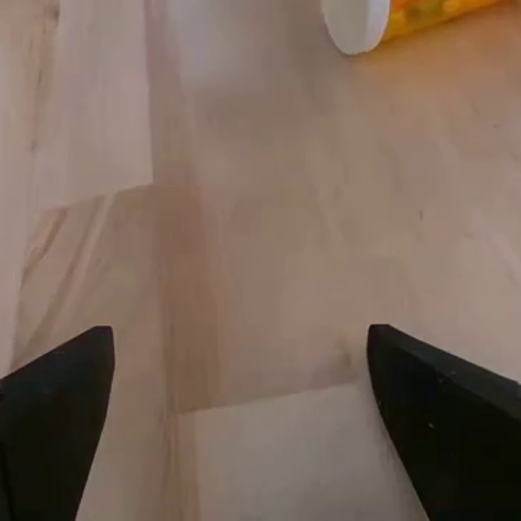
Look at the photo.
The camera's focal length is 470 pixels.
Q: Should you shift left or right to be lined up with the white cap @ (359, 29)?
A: right
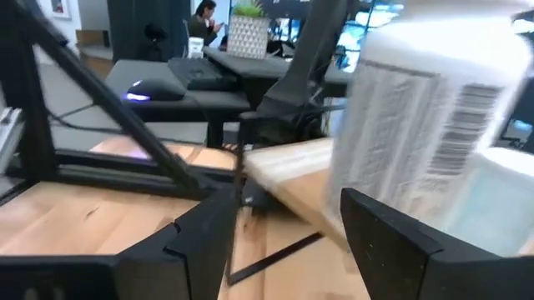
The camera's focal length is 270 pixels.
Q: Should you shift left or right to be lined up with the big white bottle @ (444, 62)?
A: right
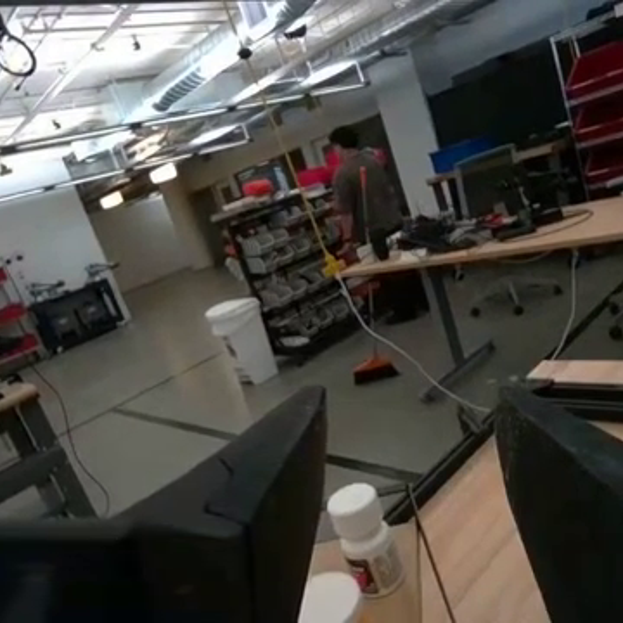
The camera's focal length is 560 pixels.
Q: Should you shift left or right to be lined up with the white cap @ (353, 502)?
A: left
